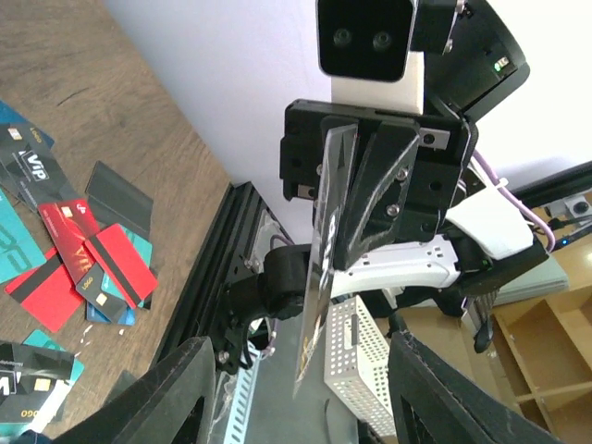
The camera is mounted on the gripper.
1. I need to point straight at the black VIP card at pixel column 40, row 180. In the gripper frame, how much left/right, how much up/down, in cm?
left by 25.2 cm and down by 3.5 cm
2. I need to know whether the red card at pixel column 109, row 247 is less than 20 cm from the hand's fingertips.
no
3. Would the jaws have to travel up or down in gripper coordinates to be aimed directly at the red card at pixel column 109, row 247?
down
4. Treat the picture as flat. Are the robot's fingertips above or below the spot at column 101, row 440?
above
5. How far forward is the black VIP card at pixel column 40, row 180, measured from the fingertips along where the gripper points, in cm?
26.0 cm
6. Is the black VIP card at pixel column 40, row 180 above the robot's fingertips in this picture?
yes
